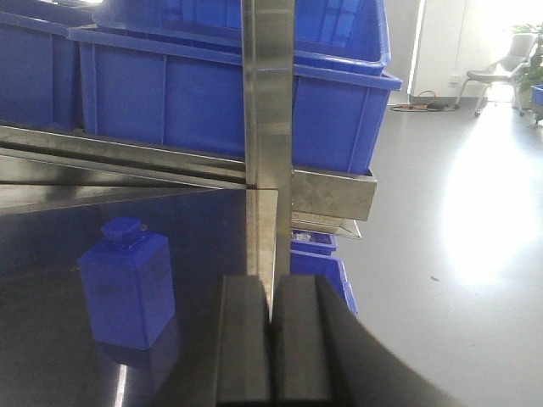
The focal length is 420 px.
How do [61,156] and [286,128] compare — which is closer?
[286,128]

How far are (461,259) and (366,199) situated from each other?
137.8 cm

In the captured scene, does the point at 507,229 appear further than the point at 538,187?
No

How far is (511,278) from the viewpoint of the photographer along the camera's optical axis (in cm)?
167.2

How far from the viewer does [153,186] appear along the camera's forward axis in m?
0.58

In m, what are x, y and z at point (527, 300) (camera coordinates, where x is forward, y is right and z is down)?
(1.546, 0.945, 0.409)

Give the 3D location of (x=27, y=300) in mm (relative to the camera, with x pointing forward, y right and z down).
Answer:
(353, -205, 93)

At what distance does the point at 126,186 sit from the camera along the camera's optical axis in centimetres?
58.4

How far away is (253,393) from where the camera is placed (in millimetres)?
74

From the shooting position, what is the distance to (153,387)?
0.884ft

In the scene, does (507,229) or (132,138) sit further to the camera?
(507,229)

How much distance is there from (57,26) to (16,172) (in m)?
0.22

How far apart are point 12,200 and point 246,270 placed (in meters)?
0.34

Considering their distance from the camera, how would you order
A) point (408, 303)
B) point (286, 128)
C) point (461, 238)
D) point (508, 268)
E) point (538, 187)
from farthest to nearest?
point (538, 187), point (461, 238), point (508, 268), point (408, 303), point (286, 128)

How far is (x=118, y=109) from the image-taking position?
0.61 meters

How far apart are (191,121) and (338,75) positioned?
8.71 inches

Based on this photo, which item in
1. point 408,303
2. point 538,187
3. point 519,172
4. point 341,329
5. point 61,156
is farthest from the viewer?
point 519,172

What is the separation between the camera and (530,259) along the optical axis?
1810 mm

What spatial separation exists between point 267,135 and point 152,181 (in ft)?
0.59

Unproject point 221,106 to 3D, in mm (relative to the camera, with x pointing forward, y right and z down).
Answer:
(598, -71, -121)

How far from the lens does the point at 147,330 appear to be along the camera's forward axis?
0.963 ft

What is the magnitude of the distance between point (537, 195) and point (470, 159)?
62.7 cm

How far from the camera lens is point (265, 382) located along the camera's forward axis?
78 mm
